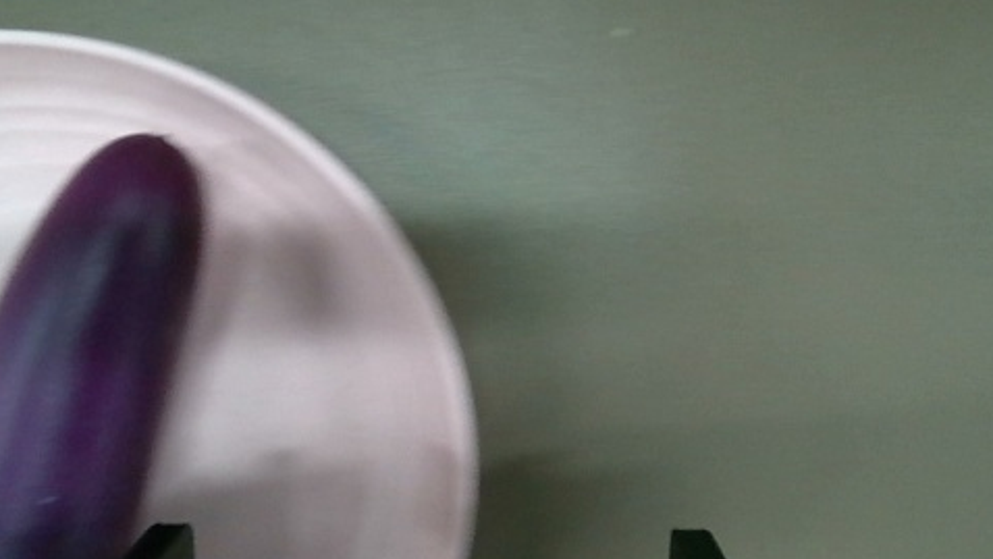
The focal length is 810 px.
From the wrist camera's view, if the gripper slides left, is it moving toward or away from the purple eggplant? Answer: toward
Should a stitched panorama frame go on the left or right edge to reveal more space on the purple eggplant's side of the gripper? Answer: left
